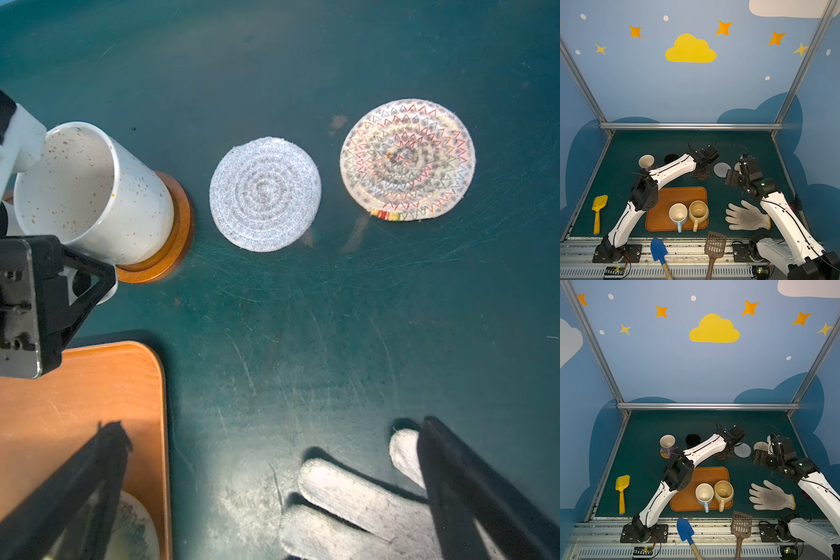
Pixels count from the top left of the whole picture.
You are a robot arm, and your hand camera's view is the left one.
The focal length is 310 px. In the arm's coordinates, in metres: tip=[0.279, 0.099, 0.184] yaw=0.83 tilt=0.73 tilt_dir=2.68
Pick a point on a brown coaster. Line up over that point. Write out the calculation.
Brown coaster: at (175, 245)
Going straight down, the gripper lands at: (312, 375)
Gap right in the image ≈ -0.125 m
Gap up in the image ≈ 0.108 m
Image right, in the arm's axes = (cos(yaw), sin(yaw)) = (cos(0.83), sin(0.83)) = (0.675, 0.738)
Image up, in the arm's axes = (-sin(yaw), cos(yaw)) = (-0.738, 0.675)
Move = gap right × image right + gap up × image up = -0.125 × (0.675, 0.738) + 0.108 × (-0.738, 0.675) = (-0.164, -0.019) m
New position = tip + move = (0.279, 0.099) + (-0.164, -0.019) = (0.115, 0.080) m
Length of the move = √((-0.164)² + (-0.019)²) = 0.165 m
Lined up already (within 0.02 m)? 0.165 ≥ 0.02, so no
